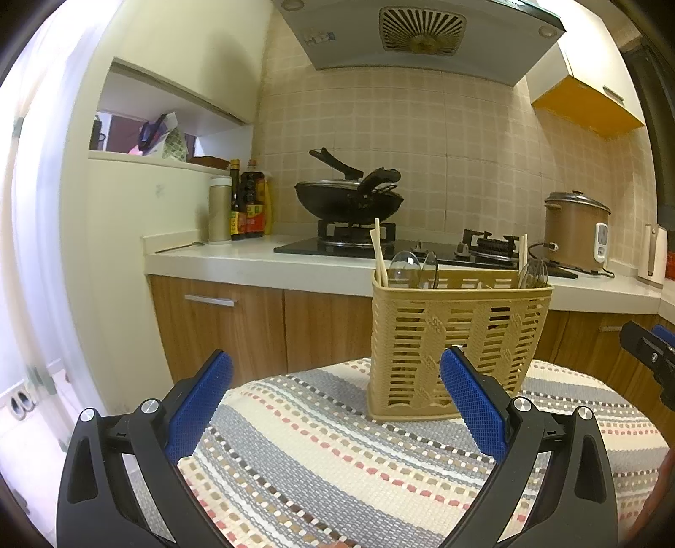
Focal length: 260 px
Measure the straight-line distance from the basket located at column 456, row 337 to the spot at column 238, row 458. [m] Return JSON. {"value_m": 0.224}
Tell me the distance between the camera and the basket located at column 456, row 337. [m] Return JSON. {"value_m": 0.205}
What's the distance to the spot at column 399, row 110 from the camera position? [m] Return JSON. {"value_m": 0.857}
